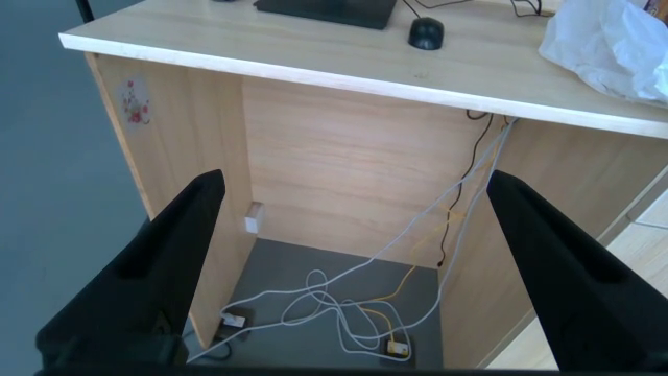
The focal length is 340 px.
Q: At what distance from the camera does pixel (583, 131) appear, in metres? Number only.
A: 0.631
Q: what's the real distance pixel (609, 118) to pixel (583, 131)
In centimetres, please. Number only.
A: 26.5
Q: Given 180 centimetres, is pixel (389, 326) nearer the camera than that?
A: yes
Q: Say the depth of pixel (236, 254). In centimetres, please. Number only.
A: 119.5
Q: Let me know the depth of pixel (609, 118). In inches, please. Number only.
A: 15.9
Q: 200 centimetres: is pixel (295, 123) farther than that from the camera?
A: no
